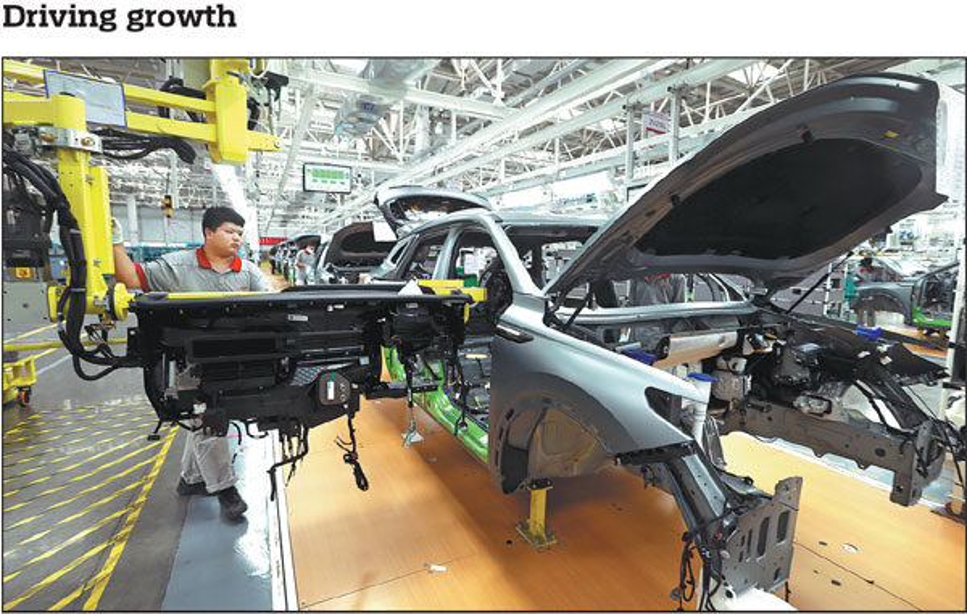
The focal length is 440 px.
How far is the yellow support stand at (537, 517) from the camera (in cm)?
240.8
